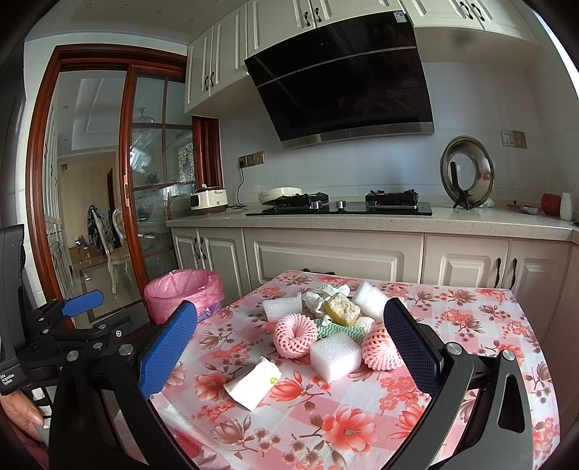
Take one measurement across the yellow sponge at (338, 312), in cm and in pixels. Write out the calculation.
Real size ≈ 5.2 cm
Opposite edges: (333, 320), (349, 299)
Apparent size = √((349 − 333)² + (320 − 299)²) = 26 px
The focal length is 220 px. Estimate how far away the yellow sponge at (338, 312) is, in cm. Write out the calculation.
Distance = focal length × real size / apparent size = 220 × 5.2 / 26 = 44.0 cm
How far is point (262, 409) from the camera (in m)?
0.262
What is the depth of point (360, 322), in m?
0.408
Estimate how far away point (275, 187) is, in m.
1.537
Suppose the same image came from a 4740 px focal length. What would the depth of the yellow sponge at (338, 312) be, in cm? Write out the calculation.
Distance = focal length × real size / apparent size = 4740 × 5.2 / 26 = 948.0 cm
